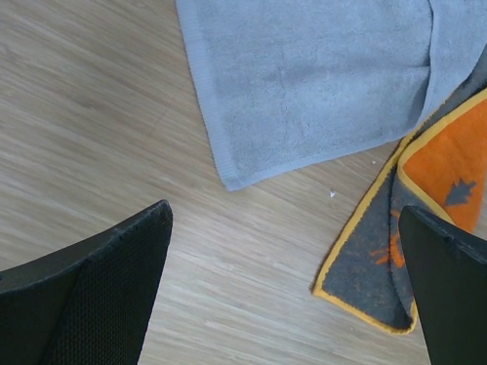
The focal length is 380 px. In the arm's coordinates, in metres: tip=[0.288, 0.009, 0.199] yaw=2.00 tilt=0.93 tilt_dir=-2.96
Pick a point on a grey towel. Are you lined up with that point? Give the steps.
Grey towel: pixel (328, 38)
Spot straight below the gripper: (221, 188)
Gap right in the picture ≈ 0.096 m
Gap up in the picture ≈ 0.137 m
Picture right, in the arm's axes = (cos(yaw), sin(yaw)) = (cos(2.00), sin(2.00)) = (-0.416, 0.909)
Picture up, in the arm's axes = (-sin(yaw), cos(yaw)) = (-0.909, -0.416)
Move = gap right × picture right + gap up × picture up = 0.096 × (-0.416, 0.909) + 0.137 × (-0.909, -0.416) = (-0.164, 0.030) m
Target = tip + move = (0.288, 0.009) + (-0.164, 0.030) = (0.124, 0.039) m
Length of the move = √((-0.164)² + 0.030²) = 0.167 m
Lined up (within 0.02 m)? 0.167 ≥ 0.02, so no
